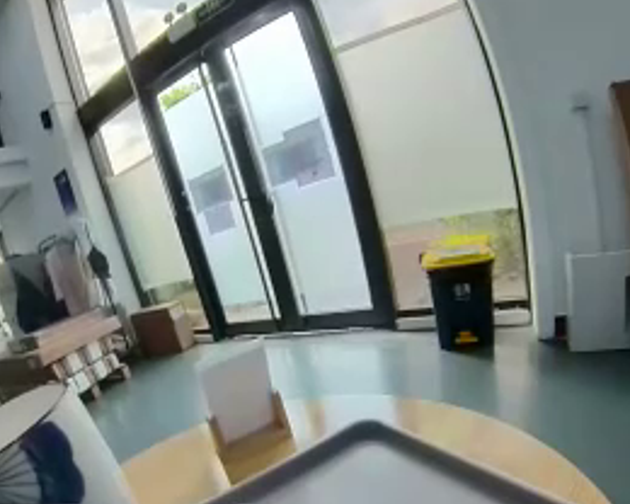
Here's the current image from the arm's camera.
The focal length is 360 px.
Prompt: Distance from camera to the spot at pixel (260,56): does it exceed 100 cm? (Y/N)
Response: Y

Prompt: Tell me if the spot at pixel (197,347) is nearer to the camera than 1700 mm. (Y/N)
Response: N

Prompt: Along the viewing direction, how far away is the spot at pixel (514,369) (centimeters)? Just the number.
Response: 173.0

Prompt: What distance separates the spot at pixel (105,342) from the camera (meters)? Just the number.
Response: 2.631

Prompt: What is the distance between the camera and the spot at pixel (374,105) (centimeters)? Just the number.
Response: 240.9

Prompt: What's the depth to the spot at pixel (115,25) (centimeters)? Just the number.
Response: 291.4

